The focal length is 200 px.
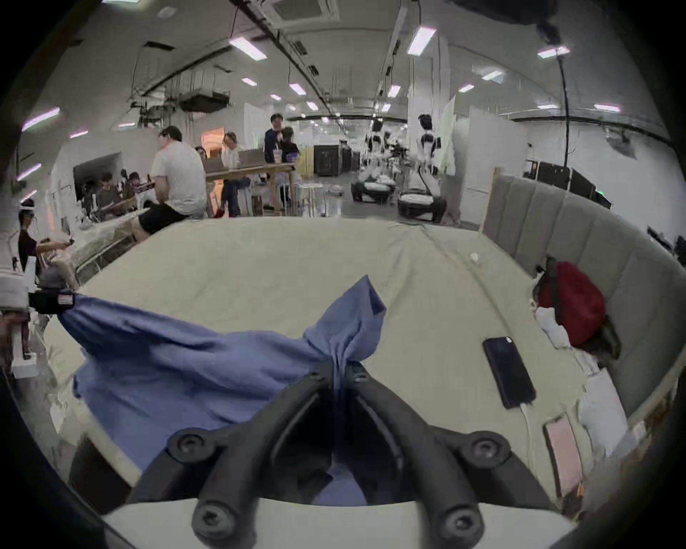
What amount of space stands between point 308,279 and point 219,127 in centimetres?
788.5

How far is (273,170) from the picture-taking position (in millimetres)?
1624

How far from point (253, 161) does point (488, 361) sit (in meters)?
2.40

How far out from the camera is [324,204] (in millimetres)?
3332

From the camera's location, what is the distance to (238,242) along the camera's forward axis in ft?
2.45

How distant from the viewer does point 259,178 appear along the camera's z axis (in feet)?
9.47

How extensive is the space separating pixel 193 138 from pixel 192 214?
7270 mm

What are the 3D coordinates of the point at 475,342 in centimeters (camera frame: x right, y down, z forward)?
(26.8, 13.8, 34.3)

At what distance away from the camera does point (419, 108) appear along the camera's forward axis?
156.67 inches

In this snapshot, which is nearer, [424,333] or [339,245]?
[424,333]

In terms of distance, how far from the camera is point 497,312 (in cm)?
41.1

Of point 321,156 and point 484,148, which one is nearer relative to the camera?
point 484,148

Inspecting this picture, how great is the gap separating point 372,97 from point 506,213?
25.588 ft

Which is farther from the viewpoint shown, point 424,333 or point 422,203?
point 422,203

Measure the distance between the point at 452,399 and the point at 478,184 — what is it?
306.7 cm

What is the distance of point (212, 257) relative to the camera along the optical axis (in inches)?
24.99

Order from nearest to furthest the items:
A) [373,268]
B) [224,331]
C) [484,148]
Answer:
[224,331] → [373,268] → [484,148]

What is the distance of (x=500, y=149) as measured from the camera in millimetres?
1921

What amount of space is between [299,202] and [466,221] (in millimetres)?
2410

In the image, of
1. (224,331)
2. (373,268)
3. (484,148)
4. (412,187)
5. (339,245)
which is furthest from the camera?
(412,187)

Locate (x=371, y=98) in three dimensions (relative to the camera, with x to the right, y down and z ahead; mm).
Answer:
(1017, -6423, 5525)

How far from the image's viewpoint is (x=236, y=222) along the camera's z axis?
3.222 feet

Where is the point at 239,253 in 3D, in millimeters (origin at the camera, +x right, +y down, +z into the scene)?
(-363, -75, 656)
